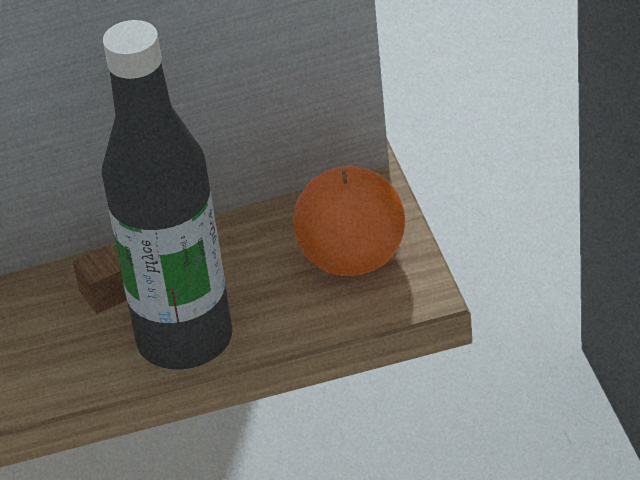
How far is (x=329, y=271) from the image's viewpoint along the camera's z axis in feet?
4.582

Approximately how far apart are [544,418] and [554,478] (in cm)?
8.2

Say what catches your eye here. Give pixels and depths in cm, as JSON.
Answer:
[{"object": "bottle", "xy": [161, 211], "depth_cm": 128.1}]

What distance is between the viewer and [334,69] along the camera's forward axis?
142.3 centimetres

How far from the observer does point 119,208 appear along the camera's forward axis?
4.228 feet

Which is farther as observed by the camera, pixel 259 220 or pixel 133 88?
pixel 259 220

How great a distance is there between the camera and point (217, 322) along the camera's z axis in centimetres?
135.9

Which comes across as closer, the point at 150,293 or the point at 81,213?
the point at 150,293

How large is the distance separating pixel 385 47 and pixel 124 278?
1497mm

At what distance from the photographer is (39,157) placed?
139.3 centimetres

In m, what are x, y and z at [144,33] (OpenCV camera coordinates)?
(-0.096, -0.113, 1.235)

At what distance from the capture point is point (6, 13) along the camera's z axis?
1.318m

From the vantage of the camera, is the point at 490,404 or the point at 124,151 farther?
the point at 490,404

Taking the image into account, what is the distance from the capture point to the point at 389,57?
9.135ft

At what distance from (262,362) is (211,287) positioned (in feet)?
0.201

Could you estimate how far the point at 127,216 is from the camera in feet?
4.228

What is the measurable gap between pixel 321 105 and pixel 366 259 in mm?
116

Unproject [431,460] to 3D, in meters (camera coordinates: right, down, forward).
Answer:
(0.113, 0.224, 2.297)
